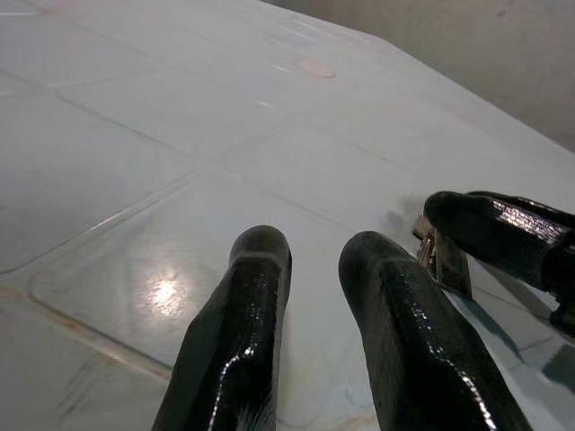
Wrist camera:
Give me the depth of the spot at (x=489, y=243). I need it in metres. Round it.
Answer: 0.15 metres
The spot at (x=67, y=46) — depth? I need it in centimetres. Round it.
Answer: 24 centimetres
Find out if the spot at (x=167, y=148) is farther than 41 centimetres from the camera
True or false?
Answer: false
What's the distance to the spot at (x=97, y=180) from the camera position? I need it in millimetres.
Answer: 149 millimetres
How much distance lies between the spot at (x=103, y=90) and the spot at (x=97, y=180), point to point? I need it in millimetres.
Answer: 90 millimetres
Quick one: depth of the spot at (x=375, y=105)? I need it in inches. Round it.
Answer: 15 inches
